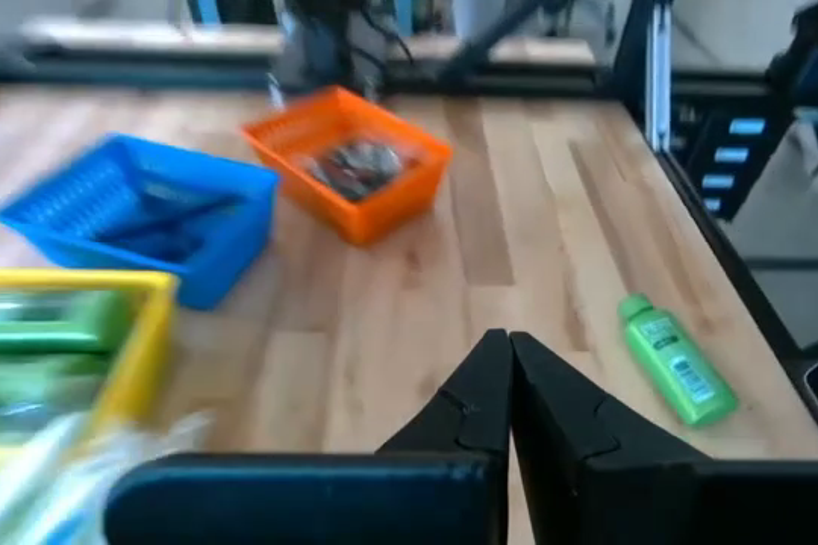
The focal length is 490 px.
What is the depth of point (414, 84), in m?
0.566
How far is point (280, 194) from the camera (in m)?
0.430
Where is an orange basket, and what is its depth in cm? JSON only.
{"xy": [347, 159], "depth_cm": 42.0}
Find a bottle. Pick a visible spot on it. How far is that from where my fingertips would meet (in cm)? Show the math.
Where the fingertips would meet: at (507, 362), depth ≈ 11.0 cm
Bottle: at (674, 359), depth ≈ 31.0 cm
Ahead = object depth - fingertip depth = 31.0 - 11.0 = 20.0 cm
Right of the fingertips ≈ 12.5 cm
Down from the fingertips ≈ 3.4 cm
Total distance = sqrt(ahead^2 + right^2 + down^2) = sqrt(20.0^2 + 12.5^2 + 3.4^2) = 23.8 cm
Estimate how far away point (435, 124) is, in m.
0.528
